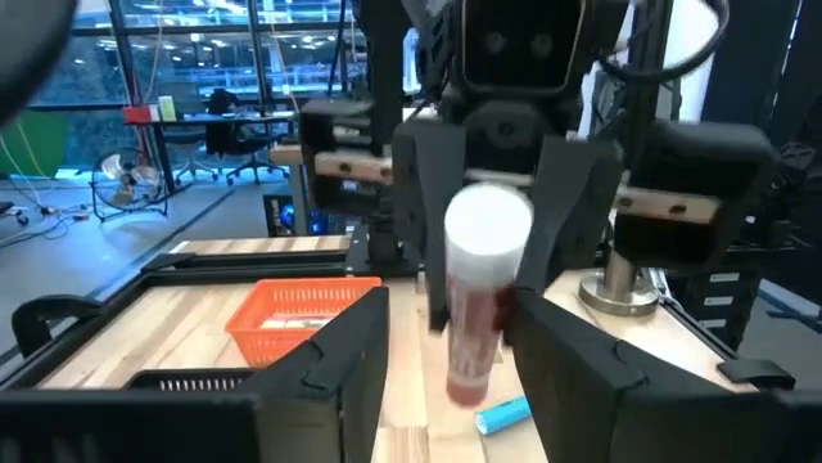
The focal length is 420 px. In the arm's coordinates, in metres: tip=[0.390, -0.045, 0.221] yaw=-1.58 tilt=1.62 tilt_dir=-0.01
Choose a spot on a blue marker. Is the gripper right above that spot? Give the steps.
Blue marker: pixel (511, 410)
Going straight down, the gripper lands at: (452, 308)
Error right in the image ≈ 0.060 m
Error up in the image ≈ 0.198 m (as if seen from straight overhead; perspective puts the point's pixel below the landing spot)
Image right, in the arm's axes = (cos(yaw), sin(yaw)) = (cos(-1.58), sin(-1.58)) = (-0.009, -1.000)
Image up, in the arm's axes = (-sin(yaw), cos(yaw)) = (1.000, -0.009)
Move = error right × image right + error up × image up = 0.060 × (-0.009, -1.000) + 0.198 × (1.000, -0.009) = (0.197, -0.062) m
Goal = tip + move = (0.390, -0.045) + (0.197, -0.062) = (0.587, -0.107) m
Length of the move = √(0.197² + (-0.062)²) = 0.207 m
Lined up (within 0.02 m)? 0.207 ≥ 0.02, so no
